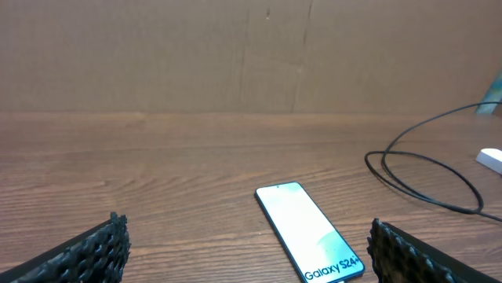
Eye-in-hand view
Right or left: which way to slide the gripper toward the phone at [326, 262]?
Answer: right
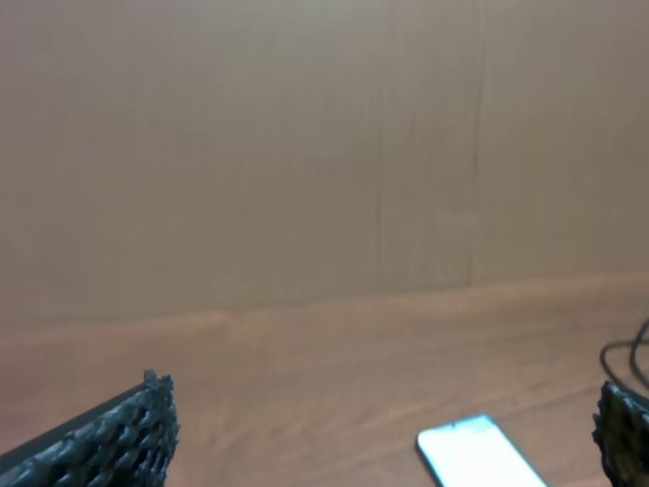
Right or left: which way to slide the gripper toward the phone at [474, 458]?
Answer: right
